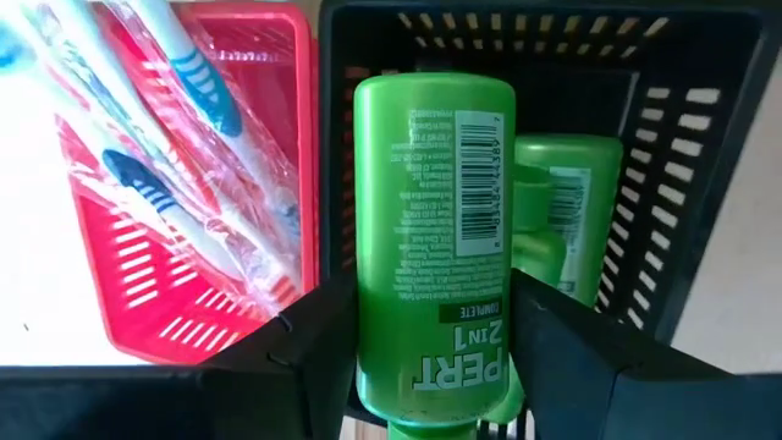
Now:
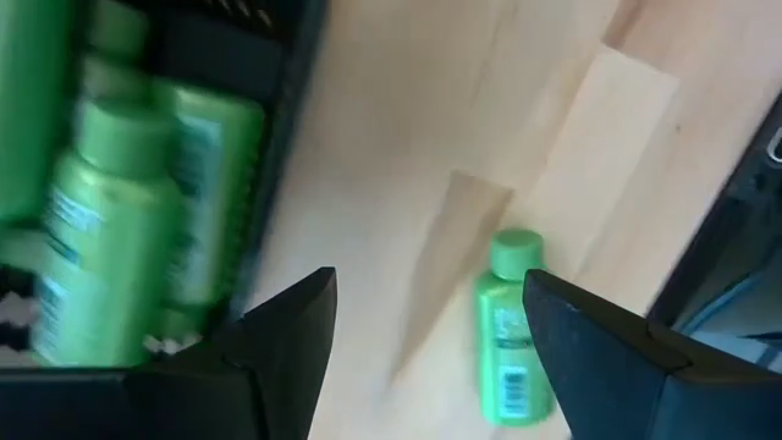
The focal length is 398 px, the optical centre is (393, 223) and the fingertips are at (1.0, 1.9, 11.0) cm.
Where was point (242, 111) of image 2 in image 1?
[607, 152]
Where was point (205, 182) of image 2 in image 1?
[576, 228]
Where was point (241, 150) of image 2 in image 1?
[607, 191]
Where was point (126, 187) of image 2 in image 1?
[527, 242]
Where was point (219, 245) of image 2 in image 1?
[589, 287]
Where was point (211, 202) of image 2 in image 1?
[580, 246]
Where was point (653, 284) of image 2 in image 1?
out of view
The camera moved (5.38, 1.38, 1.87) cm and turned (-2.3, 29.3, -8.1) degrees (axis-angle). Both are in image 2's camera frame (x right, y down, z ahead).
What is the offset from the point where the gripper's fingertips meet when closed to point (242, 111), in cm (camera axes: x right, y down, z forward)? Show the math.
Same point in image 1: (607, 152)
Lens distortion: small
With the camera's turn undone = (607, 152) rotated by (2.3, -29.3, 8.1) degrees = (395, 159)
Disparity in x = 395 - 242 = 153 px
Pixels from centre = 395 - 393 = 2 px
Depth = (focal length * move right - pixels from centre * move ahead) / disparity = (398 * 5.38 - 2 * 1.87) / 153 = (2141.24 - 3.74) / 153 = 2137.5 / 153 = 14.0 cm
Right of the camera = (x - centre x) * depth / focal length = (242 - 393) * 14.0 / 398 = -5.3 cm
Down from the camera = (y - centre y) * depth / focal length = (111 - 223) * 14.0 / 398 = -3.9 cm
Offset = (right, down, depth) - fingertips = (-5.3, -3.9, 14.0) - (1.0, 1.9, 11.0) = (-6.3, -5.8, 3.0) cm
Between the fingers? no
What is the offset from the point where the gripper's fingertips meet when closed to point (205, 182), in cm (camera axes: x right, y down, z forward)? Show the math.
Same point in image 1: (576, 228)
Lens distortion: small
With the camera's turn undone = (576, 228) rotated by (2.3, -29.3, 8.1) degrees = (360, 222)
Disparity in x = 360 - 205 = 155 px
Pixels from centre = 360 - 393 = -33 px
Depth = (focal length * move right - pixels from centre * move ahead) / disparity = (398 * 5.38 - (-33) * 1.87) / 155 = (2141.24 - (-61.71)) / 155 = 2202.95 / 155 = 14.2 cm
Right of the camera = (x - centre x) * depth / focal length = (205 - 393) * 14.2 / 398 = -6.7 cm
Down from the camera = (y - centre y) * depth / focal length = (182 - 223) * 14.2 / 398 = -1.5 cm
Offset = (right, down, depth) - fingertips = (-6.7, -1.5, 14.2) - (1.0, 1.9, 11.0) = (-7.7, -3.4, 3.2) cm
Between the fingers? no
